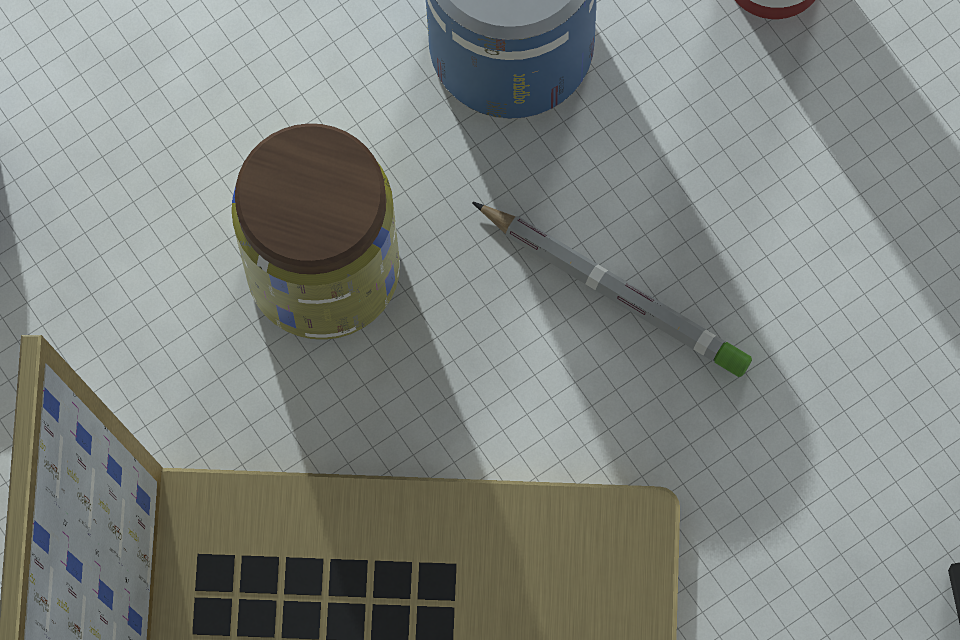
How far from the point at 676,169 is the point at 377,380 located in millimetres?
163

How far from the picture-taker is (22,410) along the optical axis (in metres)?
1.43

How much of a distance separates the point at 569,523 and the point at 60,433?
26.0cm

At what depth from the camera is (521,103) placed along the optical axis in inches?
65.69

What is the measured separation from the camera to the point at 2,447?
165.3cm

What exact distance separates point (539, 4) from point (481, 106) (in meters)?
0.10

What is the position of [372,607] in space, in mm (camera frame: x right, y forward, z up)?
(-46, 1618, -122)

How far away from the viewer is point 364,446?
1.65 metres

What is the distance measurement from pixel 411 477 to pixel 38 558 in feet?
0.80

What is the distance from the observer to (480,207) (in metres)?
1.67

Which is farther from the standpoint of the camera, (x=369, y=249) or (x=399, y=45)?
(x=399, y=45)

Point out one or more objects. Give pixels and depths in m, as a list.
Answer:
- jar (316,231): 1.565 m

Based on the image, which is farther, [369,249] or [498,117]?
[498,117]

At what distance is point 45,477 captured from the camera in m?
1.45

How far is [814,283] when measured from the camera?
1.67m

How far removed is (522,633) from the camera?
1.61 m

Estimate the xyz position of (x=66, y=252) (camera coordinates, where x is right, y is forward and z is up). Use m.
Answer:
(-0.183, 1.678, 0.030)

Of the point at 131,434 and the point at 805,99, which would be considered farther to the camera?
the point at 805,99
